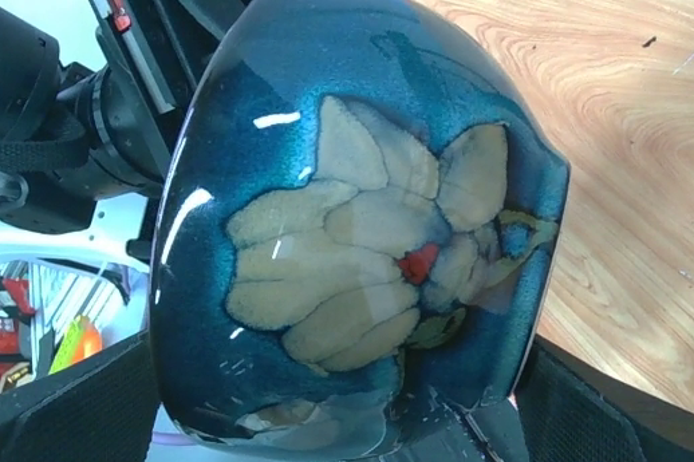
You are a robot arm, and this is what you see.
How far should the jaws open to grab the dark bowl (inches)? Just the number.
2.9

